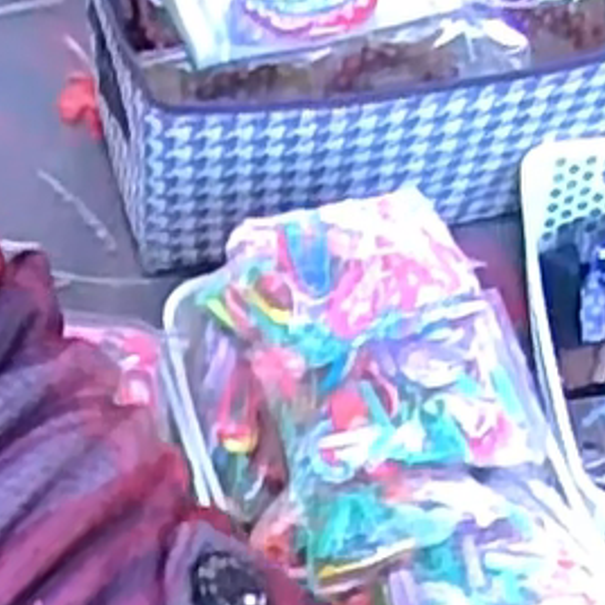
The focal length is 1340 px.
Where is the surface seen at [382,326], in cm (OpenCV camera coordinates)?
(4.4, 1.3, 74.4)

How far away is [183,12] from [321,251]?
340mm

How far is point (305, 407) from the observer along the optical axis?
73.2 cm

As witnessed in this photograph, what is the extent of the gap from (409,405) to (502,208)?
303 mm

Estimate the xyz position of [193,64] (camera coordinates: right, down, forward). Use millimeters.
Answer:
(-80, -174, 978)

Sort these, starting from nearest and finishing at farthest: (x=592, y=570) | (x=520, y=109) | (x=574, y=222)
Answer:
1. (x=592, y=570)
2. (x=520, y=109)
3. (x=574, y=222)

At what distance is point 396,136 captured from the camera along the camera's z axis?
882 mm

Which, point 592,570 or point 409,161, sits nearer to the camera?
point 592,570

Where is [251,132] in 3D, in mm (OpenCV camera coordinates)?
(-33, -110, 867)

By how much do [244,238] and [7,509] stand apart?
50.6 centimetres

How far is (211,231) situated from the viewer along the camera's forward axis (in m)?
0.982

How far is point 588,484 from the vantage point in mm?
795

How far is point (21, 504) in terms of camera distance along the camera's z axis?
0.268 metres

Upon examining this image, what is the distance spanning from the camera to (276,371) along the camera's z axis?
2.470 feet

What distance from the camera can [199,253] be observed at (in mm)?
1003

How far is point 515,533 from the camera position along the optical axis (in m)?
0.720

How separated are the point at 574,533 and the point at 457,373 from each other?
110 mm

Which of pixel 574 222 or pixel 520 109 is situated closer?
pixel 520 109

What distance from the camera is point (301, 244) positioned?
29.23 inches

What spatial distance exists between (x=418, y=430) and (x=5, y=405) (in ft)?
1.527

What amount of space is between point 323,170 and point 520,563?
0.313 metres

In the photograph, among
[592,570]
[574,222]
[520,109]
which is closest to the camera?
[592,570]
